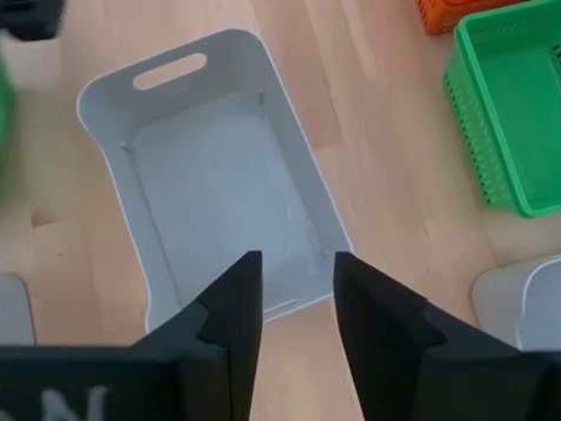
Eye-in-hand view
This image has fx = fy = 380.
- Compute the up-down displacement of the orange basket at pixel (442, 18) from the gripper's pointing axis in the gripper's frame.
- Up by 9.6 cm.
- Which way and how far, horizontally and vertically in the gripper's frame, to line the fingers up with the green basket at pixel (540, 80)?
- Right by 23.2 cm, then up by 4.7 cm.
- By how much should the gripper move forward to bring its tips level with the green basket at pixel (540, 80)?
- ~25.0 cm.
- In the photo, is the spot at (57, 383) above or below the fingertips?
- Below.
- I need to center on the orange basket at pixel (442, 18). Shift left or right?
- Right.
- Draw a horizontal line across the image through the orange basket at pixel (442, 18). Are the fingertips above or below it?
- Below.
